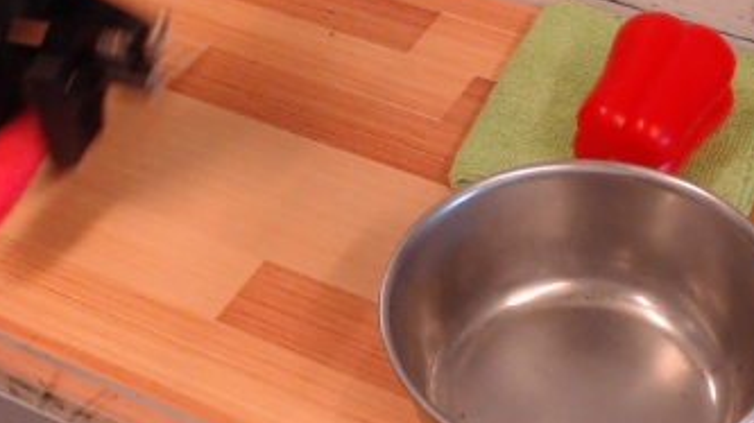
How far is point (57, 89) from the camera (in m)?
0.461
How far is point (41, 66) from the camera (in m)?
0.455
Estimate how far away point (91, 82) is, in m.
0.472
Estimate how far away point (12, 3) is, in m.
0.442
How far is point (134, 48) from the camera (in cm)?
45.4
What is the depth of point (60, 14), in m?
0.447
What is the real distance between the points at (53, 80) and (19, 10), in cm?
2.6
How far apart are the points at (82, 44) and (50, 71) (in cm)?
1.4
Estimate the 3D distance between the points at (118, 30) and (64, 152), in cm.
6.3
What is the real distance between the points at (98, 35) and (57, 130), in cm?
3.6
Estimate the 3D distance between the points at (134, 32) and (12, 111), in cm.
8.8
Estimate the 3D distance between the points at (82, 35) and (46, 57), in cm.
1.4
